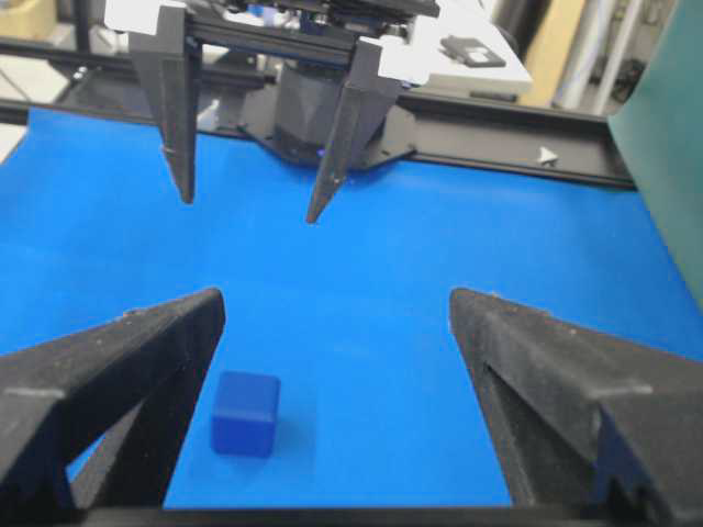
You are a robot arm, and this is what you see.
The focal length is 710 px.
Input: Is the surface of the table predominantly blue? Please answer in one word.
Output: Yes
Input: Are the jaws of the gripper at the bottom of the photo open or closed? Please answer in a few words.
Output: Open, with nothing held between them.
Input: In three-dimensional space, how far apart are the point at column 571, row 167 and the block at column 244, row 413 (cm)?
Output: 58.2cm
Input: Compare the block at column 244, row 413 with the point at column 34, row 332: which one is closer to the camera?
Output: the block at column 244, row 413
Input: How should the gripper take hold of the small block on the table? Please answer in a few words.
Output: Grasp it gently by opposite sides.
Input: Using depth, how far is the point at column 34, row 332 from the point at column 46, row 403 (cm)?
Output: 46.8cm
